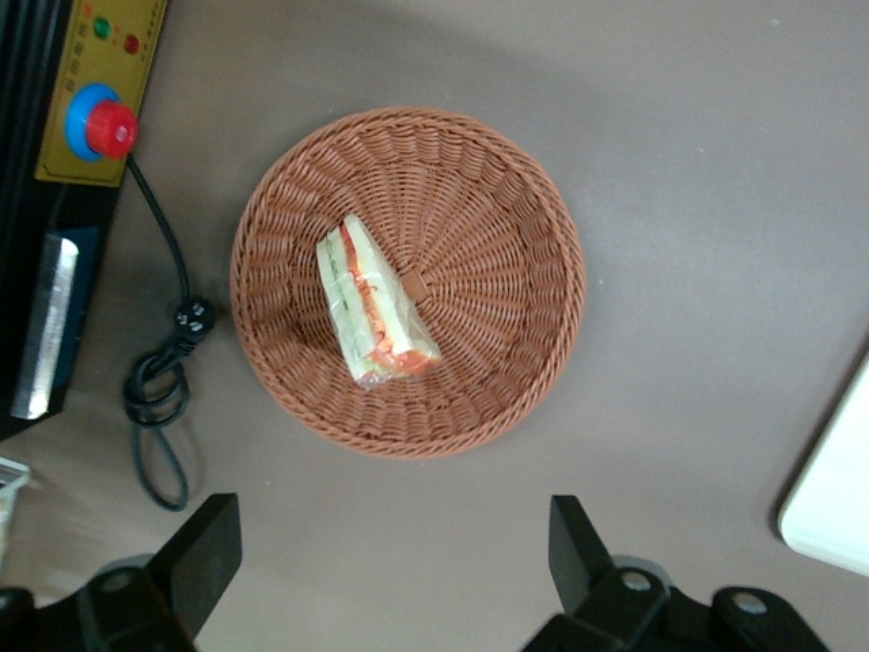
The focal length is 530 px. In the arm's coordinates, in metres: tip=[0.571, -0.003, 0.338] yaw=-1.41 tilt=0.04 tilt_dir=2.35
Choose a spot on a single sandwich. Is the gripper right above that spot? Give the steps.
Single sandwich: at (370, 306)
Where the gripper would land: (432, 325)
Gap right in the image: about -0.044 m
Gap up in the image: about 0.029 m
Image right, in the arm's axes = (cos(yaw), sin(yaw)) = (cos(-1.41), sin(-1.41)) = (0.160, -0.987)
Image up, in the arm's axes = (-sin(yaw), cos(yaw)) = (0.987, 0.160)
Move = gap right * image right + gap up * image up = -0.044 * (0.160, -0.987) + 0.029 * (0.987, 0.160) = (0.022, 0.048) m
Goal = tip + move = (0.571, -0.003) + (0.022, 0.048) = (0.593, 0.045) m
Distance to move = sqrt(0.022^2 + 0.048^2) = 0.053 m
Lined up (within 0.02 m)? 0.053 >= 0.02, so no
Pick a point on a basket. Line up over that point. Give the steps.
Basket: at (523, 347)
Where the gripper would land: (432, 325)
Gap right in the image: about 0.081 m
Gap up in the image: about -0.020 m
Image right, in the arm's axes = (cos(yaw), sin(yaw)) = (cos(-1.41), sin(-1.41)) = (0.160, -0.987)
Image up, in the arm's axes = (-sin(yaw), cos(yaw)) = (0.987, 0.160)
Move = gap right * image right + gap up * image up = 0.081 * (0.160, -0.987) + (-0.020) * (0.987, 0.160) = (-0.007, -0.083) m
Goal = tip + move = (0.571, -0.003) + (-0.007, -0.083) = (0.564, -0.086) m
Distance to move = sqrt((-0.007)^2 + (-0.083)^2) = 0.083 m
Lined up before the move (within 0.02 m)? 0.083 >= 0.02, so no
